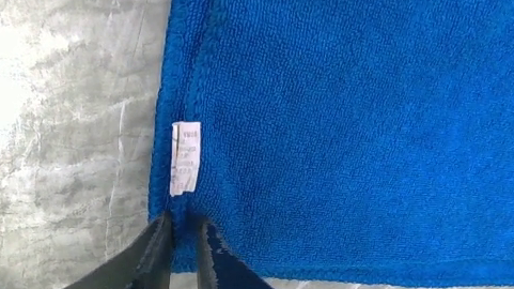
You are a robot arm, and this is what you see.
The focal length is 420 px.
Give the depth of the small white label relative to the camera.
(A) 14cm
(B) 21cm
(A) 14cm
